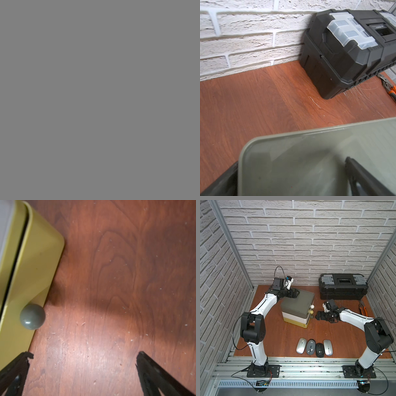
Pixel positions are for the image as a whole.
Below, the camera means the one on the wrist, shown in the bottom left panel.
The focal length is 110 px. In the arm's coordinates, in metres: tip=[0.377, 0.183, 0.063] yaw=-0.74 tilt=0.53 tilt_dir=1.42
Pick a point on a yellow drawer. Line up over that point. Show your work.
Yellow drawer: pixel (33, 259)
Spot straight below the gripper: (95, 337)
Offset right in the image: about -0.054 m
Offset up in the image: about 0.085 m
Image right, in the arm's axes = (cos(yaw), sin(yaw)) = (cos(-0.74), sin(-0.74)) = (0.738, -0.674)
Image up, in the arm's axes = (-sin(yaw), cos(yaw)) = (0.674, 0.738)
Move = offset right * image right + offset up * image up = -0.054 * (0.738, -0.674) + 0.085 * (0.674, 0.738) = (0.017, 0.099) m
Target = tip + move = (0.377, 0.183) + (0.017, 0.099) = (0.394, 0.282) m
Distance to move = sqrt(0.017^2 + 0.099^2) = 0.100 m
Lined up before the move (within 0.02 m)? 0.100 >= 0.02, so no
